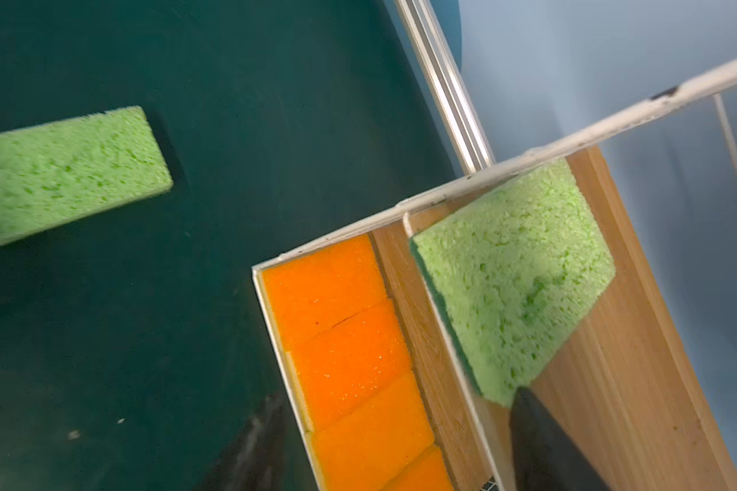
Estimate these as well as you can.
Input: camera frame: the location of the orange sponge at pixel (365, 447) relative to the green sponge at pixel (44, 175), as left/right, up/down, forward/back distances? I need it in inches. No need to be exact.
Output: right: 9; down: 9; forward: 3
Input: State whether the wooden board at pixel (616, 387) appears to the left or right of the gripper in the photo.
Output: right
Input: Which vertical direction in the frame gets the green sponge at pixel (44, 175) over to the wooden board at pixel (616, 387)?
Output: down
